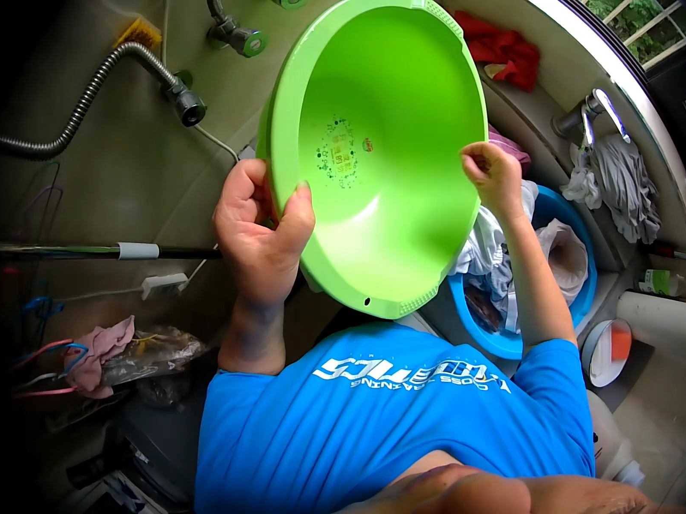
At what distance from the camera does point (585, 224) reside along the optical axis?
0.409m

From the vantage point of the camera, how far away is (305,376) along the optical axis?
0.247 m

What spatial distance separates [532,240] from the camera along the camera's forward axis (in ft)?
0.895

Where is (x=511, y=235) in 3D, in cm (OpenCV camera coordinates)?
(21.1, -3.0, 28.4)

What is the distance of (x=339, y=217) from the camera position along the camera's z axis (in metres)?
0.438

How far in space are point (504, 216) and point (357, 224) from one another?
23.2 centimetres

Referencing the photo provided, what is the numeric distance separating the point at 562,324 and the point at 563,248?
39.1cm

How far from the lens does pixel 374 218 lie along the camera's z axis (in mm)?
430

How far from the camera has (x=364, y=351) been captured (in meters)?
0.281

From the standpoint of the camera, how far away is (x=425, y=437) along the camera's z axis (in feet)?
0.507

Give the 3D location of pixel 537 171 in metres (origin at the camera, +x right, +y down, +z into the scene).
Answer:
(0.452, -0.211, 0.475)

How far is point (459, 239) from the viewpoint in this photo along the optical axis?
1.257 ft

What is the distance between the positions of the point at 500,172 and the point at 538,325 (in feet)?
0.678

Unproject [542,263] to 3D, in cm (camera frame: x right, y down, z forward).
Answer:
(25.6, 0.7, 27.0)

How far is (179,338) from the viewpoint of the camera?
0.623 metres

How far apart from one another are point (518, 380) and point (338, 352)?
23.3 centimetres

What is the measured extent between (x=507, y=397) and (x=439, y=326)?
0.446 metres

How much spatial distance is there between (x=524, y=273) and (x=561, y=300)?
0.069 meters
